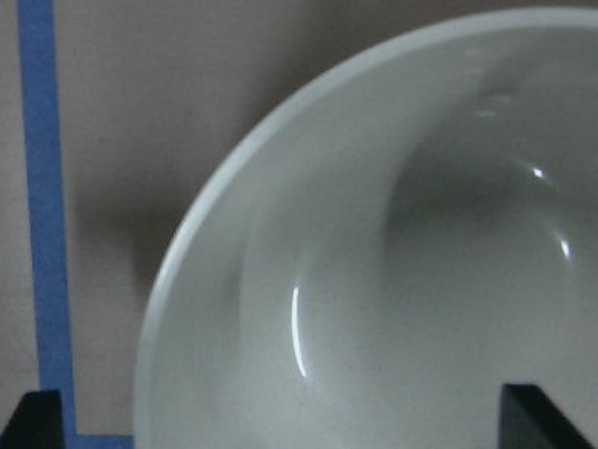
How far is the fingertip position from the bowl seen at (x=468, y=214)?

3.0in

